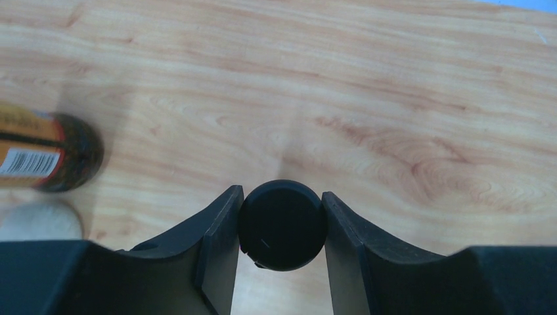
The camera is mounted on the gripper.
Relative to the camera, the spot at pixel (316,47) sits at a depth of 24.4 cm.
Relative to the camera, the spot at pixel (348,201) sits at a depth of 23.0 cm.
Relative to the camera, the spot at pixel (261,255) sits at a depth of 12.4 cm.
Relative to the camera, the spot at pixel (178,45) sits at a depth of 25.1 cm.
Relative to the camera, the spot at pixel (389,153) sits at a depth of 23.2 cm.
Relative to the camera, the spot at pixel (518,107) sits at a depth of 22.9 cm.
